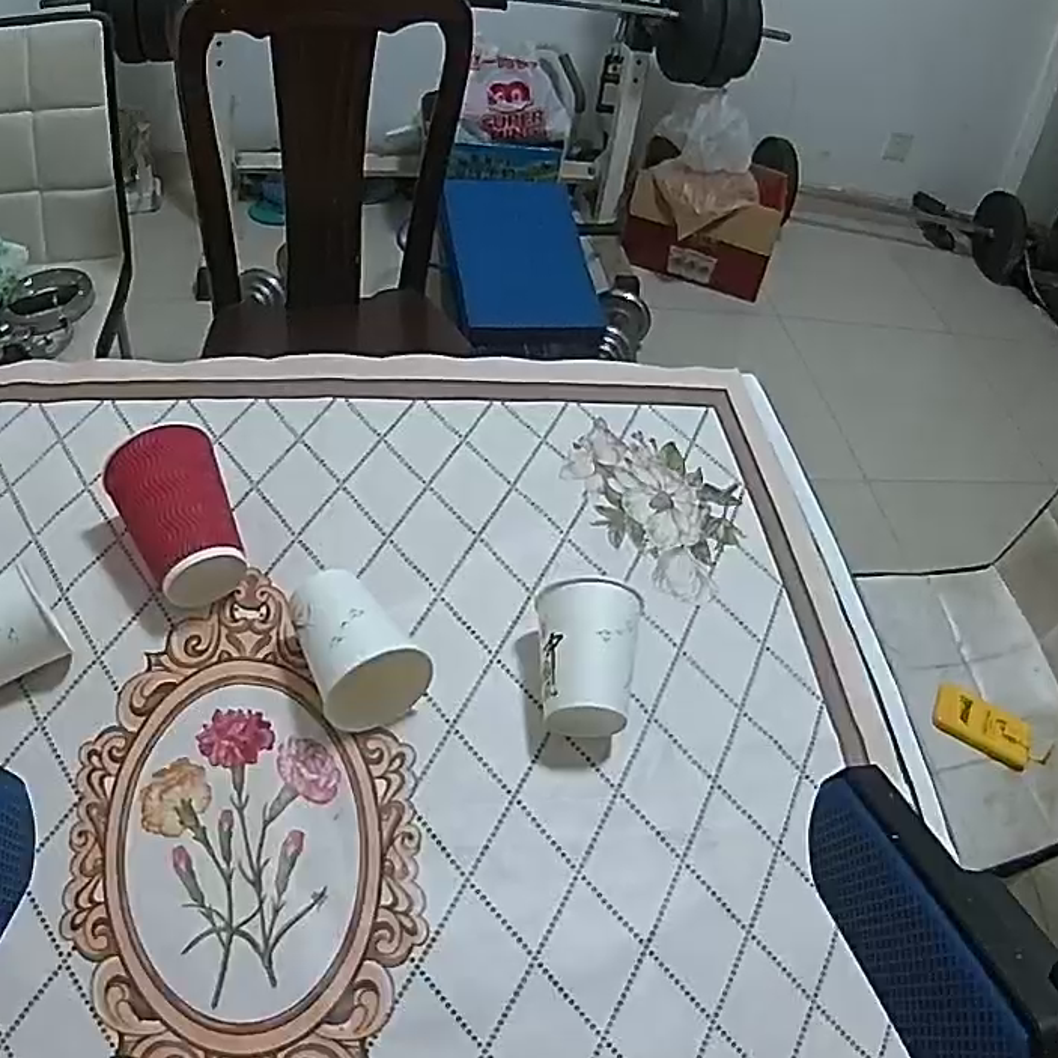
Since the red ribbed cup at [166, 485] won't move, the white cup at [366, 668] must go to the left in the image to meet it.
Since the orange box at [726, 255] won't move, the red ribbed cup at [166, 485] must go to the right in the image to meet it.
Judged by distance to the camera, the red ribbed cup at [166, 485] versus the orange box at [726, 255] is closer.
Judged by distance to the camera, the white cup at [366, 668] versus the orange box at [726, 255] is closer.
